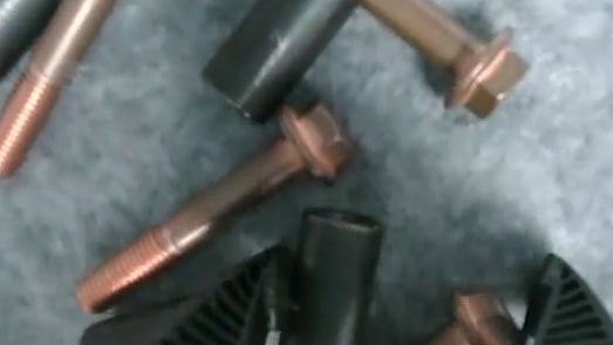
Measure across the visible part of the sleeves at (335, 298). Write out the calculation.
Actual size ~ 1.7 cm
Edge pixels: (291, 288), (369, 307)
Size in the image = sqrt((369 - 291)**2 + (307 - 288)**2) = 80 px
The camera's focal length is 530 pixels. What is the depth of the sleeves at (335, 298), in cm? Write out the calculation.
Depth = focal length * actual size / size in the image = 530 * 1.7 / 80 = 11.3 cm
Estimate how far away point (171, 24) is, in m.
0.130
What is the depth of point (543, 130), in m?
0.121
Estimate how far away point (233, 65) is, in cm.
11.4
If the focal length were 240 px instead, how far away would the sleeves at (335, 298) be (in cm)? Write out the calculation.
Depth = focal length * actual size / size in the image = 240 * 1.7 / 80 = 5.1 cm
